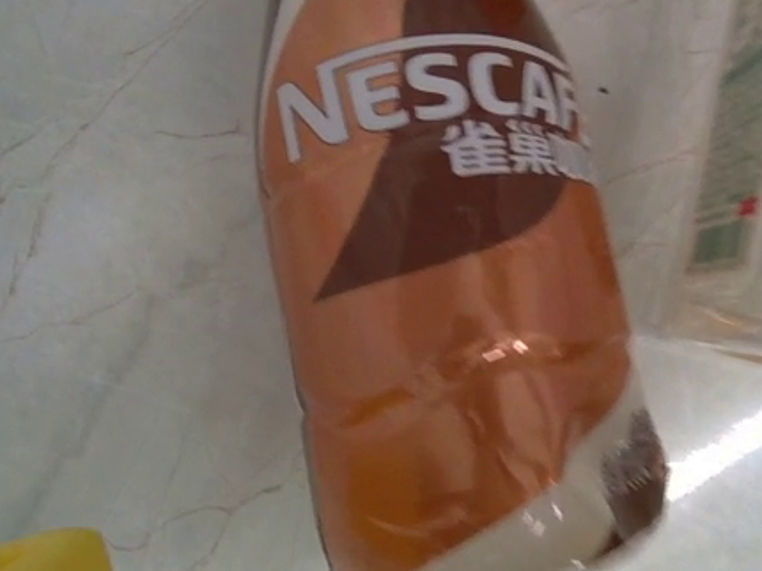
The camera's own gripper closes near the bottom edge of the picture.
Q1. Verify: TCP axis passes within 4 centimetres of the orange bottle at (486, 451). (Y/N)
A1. Y

